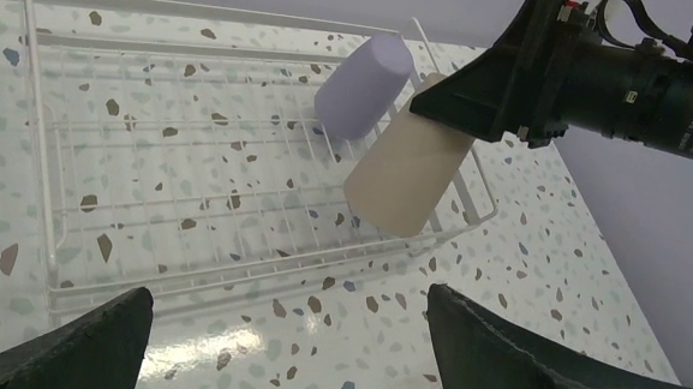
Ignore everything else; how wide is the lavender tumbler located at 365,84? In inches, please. Close to 2.7 inches.
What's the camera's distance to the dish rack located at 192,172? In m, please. I'd say 0.491 metres.
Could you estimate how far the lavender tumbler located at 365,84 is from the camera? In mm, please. It's roughly 477 millimetres from the lens.
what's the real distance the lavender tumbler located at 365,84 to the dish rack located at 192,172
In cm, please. Roughly 20.1 centimetres in a straight line.
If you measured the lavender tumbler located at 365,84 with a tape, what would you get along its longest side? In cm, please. I'd say 12.4 centimetres.
